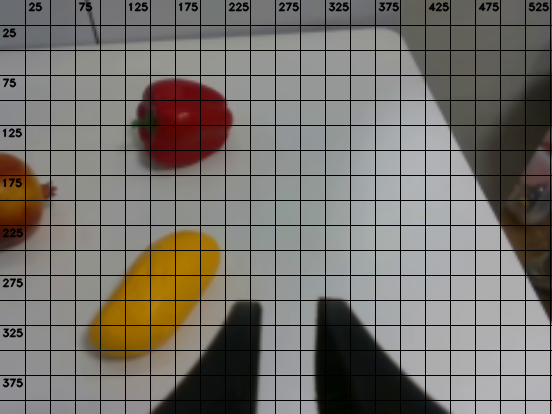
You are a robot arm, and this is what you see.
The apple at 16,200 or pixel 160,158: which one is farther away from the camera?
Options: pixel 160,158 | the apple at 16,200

pixel 160,158

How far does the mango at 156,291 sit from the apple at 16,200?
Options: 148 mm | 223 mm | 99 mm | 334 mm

148 mm

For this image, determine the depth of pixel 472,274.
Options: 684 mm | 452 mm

452 mm

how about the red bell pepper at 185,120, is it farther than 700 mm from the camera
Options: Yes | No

No

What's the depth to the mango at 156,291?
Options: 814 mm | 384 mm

384 mm

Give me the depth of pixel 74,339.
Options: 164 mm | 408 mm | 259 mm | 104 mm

408 mm

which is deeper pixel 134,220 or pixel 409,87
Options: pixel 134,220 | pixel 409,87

pixel 409,87

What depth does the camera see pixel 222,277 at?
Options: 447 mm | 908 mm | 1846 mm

447 mm

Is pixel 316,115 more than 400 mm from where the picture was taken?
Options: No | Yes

Yes

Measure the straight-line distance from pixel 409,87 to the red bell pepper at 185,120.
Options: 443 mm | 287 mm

287 mm

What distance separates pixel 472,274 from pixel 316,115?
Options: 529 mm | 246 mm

246 mm

